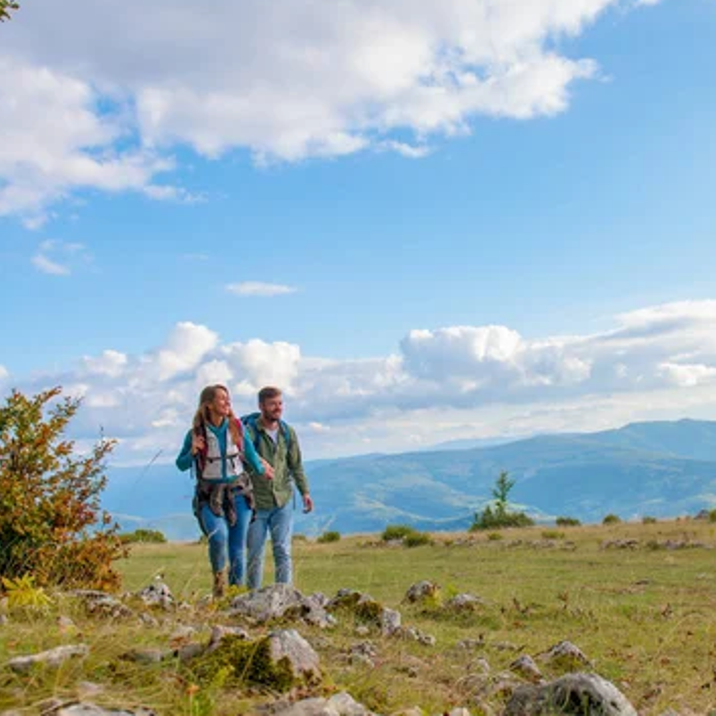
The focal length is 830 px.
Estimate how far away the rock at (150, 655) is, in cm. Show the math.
Endpoints: (120, 656), (174, 656)
Actual span ≈ 30.0 cm
Span in the image = 174 − 120 = 54 px
Depth = focal length × actual span ÷ span in the image = 830 × 30.0 ÷ 54 = 461.1 cm
